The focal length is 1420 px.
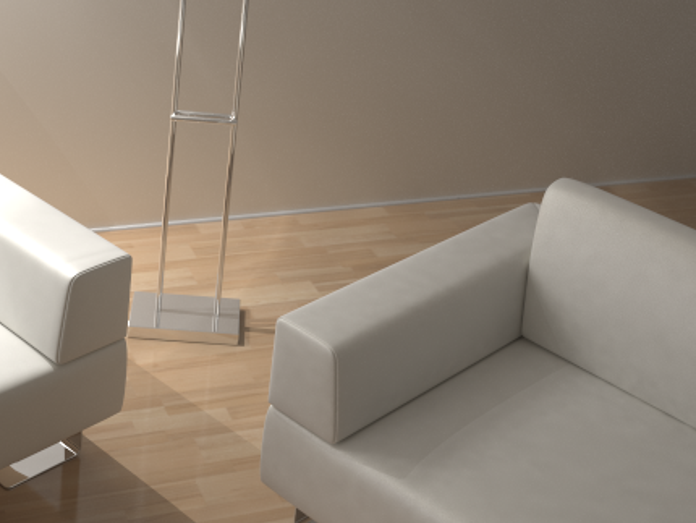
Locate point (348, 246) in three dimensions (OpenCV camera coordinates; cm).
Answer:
(0, -5, 440)

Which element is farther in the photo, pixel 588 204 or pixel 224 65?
pixel 224 65

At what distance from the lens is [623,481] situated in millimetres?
2851

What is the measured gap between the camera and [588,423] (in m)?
3.01

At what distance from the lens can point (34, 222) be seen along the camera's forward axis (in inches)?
122

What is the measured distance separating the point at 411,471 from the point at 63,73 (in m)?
1.76

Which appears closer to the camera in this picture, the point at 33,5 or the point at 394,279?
the point at 394,279

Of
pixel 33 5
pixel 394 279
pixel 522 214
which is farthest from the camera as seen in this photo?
pixel 33 5

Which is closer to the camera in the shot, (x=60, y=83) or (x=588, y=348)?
(x=588, y=348)

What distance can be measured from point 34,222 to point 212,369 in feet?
2.66

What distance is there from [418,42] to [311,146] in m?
0.47

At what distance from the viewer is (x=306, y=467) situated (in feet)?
9.66

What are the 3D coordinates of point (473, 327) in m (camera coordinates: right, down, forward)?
(0.27, 0.13, 3.13)

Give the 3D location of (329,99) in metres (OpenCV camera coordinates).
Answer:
(-0.06, -0.50, 4.41)

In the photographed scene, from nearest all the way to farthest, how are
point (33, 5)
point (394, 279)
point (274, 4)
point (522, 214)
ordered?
point (394, 279) < point (522, 214) < point (33, 5) < point (274, 4)

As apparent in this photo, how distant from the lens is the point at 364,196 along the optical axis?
15.2ft

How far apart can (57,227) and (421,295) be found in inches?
31.1

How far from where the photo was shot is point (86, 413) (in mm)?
3122

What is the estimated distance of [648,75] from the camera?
486 centimetres

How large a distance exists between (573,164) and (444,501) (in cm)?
235

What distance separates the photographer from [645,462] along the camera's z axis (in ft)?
9.56

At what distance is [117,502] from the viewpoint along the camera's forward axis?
10.7 feet

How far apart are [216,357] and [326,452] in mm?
956
